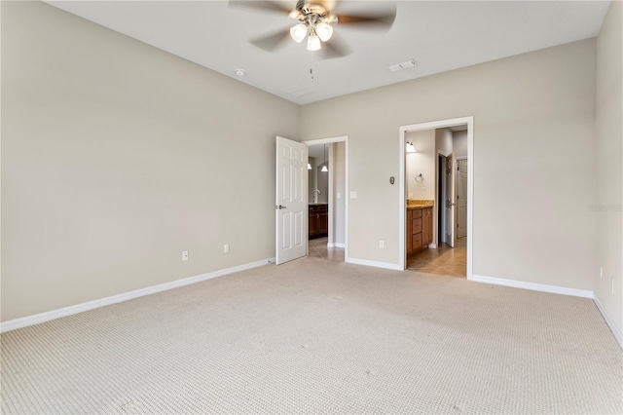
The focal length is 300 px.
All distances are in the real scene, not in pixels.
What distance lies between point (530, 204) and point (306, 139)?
3.42 metres

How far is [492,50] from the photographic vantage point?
3271 mm

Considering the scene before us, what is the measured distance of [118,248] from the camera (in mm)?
2984

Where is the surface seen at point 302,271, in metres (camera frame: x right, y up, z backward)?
(-0.13, -0.91, -4.23)

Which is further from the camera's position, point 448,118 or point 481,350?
point 448,118

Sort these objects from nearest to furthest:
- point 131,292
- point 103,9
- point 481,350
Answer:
point 481,350 < point 103,9 < point 131,292

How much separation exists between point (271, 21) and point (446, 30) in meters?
1.69

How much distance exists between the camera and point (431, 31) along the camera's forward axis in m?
2.89

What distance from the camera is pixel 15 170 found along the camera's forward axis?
2363mm

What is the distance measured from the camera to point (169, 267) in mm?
3443

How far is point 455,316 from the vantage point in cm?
262

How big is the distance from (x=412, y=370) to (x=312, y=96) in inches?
165

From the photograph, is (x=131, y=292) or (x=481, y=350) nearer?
(x=481, y=350)

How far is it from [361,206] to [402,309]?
213cm

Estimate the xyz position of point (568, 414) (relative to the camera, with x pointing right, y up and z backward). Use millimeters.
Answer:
(1232, -990, -1417)

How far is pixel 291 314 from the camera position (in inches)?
106

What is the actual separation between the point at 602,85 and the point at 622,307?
205cm

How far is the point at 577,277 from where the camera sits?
314 cm

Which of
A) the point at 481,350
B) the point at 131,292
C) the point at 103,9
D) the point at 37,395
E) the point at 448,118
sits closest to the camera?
the point at 37,395

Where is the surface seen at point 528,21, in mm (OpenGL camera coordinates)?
(2004, 1716, -2740)

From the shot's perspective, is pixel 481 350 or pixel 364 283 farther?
pixel 364 283

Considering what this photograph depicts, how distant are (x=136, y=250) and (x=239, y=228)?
4.62 feet

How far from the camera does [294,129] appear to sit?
5.23 meters
